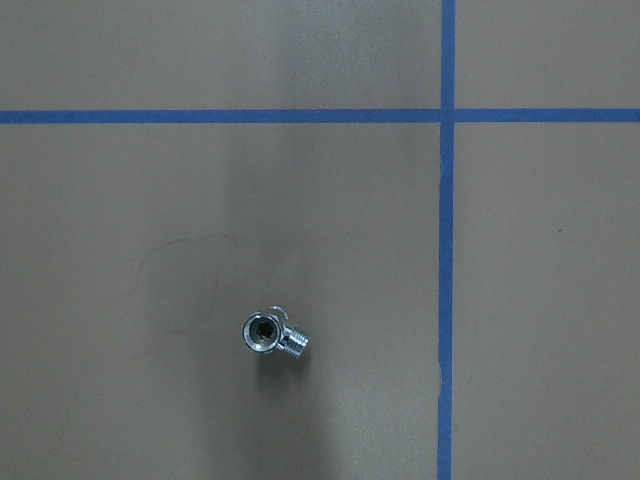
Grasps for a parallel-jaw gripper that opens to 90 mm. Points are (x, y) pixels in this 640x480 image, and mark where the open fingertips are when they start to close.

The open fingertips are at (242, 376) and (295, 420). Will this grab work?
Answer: No

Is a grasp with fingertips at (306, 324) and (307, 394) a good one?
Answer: No

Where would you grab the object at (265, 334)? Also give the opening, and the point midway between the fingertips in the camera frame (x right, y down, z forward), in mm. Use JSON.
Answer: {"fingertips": [[243, 301], [294, 346]], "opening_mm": 47, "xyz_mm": [-35, 59, 316]}

